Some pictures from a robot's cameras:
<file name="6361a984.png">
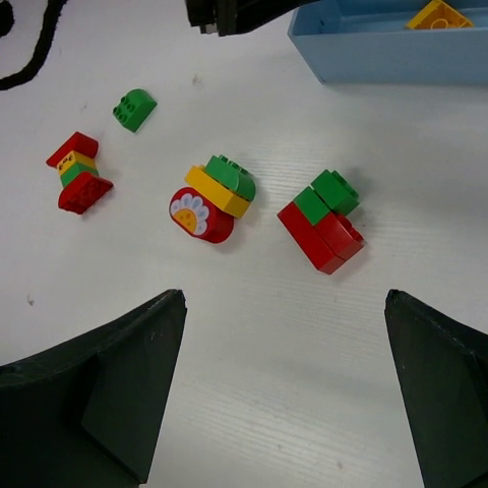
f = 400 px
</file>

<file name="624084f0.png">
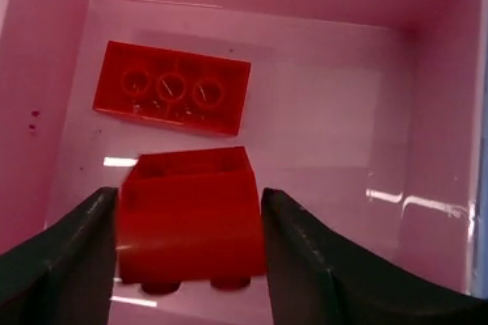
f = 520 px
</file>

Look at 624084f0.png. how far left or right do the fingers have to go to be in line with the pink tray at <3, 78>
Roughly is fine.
Left 0.07 m.
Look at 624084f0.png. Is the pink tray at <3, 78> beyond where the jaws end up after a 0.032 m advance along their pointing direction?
Yes.
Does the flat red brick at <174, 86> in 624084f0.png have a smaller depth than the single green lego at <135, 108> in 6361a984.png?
Yes.
